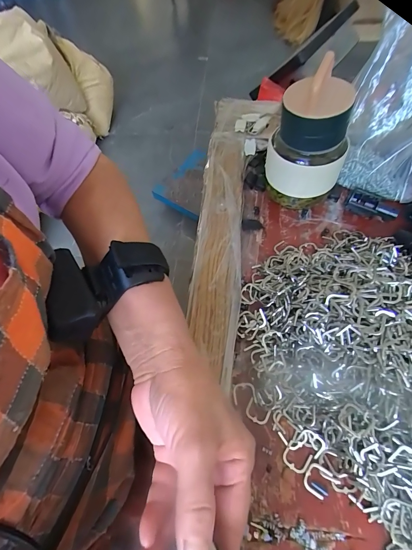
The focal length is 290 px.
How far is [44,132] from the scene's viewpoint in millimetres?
204

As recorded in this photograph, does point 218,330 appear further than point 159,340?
Yes

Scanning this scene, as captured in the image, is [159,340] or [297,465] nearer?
[159,340]

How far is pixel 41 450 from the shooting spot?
0.661 ft

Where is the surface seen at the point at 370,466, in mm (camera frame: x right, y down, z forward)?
(112, 130, 200)

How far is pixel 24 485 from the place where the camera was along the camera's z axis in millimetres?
194

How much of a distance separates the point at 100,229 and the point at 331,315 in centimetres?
19.1

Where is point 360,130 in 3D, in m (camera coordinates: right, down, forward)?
(0.182, -0.170, 0.345)

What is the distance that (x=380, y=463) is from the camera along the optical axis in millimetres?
198

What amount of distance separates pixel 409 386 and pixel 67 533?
0.953 ft

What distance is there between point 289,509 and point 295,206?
0.276 m

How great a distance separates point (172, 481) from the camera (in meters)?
0.178

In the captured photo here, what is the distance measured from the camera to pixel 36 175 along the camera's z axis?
0.210 m

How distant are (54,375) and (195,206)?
1053mm

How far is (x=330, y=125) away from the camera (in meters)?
0.257

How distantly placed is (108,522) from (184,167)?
1.369 metres

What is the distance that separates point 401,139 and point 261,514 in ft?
1.307

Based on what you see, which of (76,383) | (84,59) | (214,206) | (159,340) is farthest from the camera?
(84,59)

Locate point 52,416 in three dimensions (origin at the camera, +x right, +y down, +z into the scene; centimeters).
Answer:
(-11.0, 10.2, 21.2)

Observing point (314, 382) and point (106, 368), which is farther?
point (106, 368)

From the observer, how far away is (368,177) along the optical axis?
34.1 cm

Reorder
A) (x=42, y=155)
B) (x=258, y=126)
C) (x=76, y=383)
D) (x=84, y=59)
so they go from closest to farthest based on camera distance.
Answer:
(x=42, y=155), (x=76, y=383), (x=258, y=126), (x=84, y=59)

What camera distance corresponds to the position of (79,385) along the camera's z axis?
233 mm
